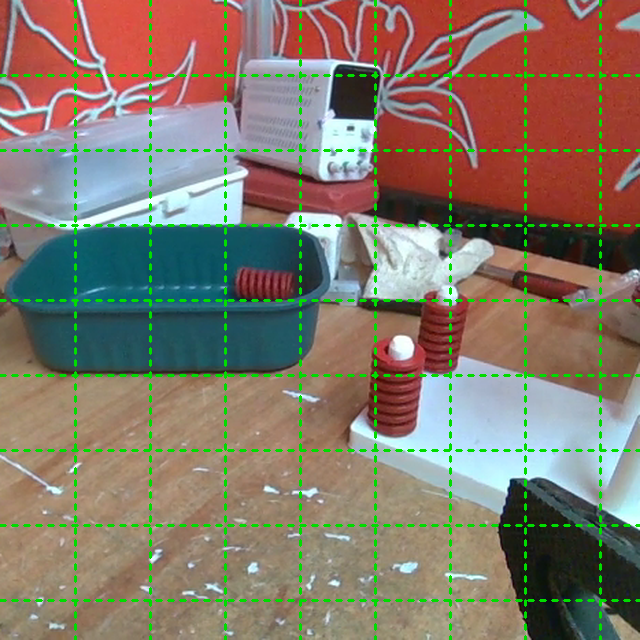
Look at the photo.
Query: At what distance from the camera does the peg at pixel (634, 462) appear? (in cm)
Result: 25.0 centimeters.
